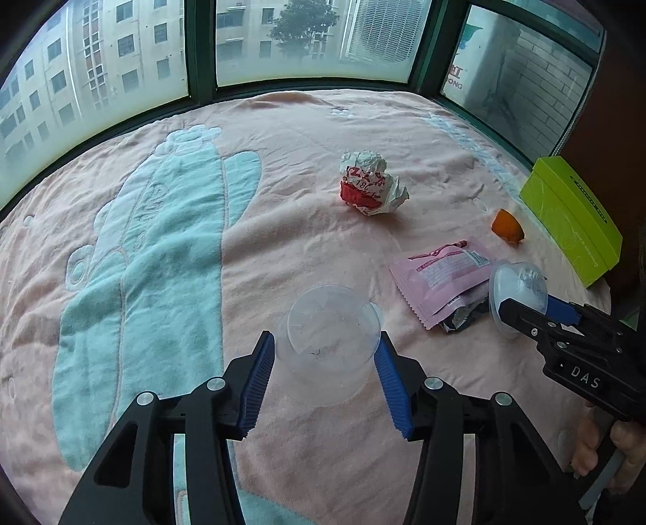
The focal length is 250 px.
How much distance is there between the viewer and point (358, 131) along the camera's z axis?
32.5 cm

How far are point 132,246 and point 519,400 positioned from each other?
366 mm

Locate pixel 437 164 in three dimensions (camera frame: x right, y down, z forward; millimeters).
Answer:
(163, -157, 302)

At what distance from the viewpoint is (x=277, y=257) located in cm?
18.8

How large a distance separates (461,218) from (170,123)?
1.511ft

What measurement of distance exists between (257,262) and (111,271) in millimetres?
139

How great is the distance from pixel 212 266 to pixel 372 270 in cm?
12.4

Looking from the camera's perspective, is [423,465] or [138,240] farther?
[138,240]

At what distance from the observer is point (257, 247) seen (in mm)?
190

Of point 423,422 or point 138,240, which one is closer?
point 423,422

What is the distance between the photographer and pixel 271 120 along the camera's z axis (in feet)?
1.049

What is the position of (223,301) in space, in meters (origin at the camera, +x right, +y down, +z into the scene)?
(-0.069, 0.018, 0.163)

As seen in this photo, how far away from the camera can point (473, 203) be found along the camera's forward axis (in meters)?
0.269

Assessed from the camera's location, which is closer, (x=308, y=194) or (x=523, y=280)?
(x=523, y=280)

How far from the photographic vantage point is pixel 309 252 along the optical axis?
19.4 cm

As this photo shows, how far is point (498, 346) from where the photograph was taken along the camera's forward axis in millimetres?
166

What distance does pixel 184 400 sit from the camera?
0.226 feet
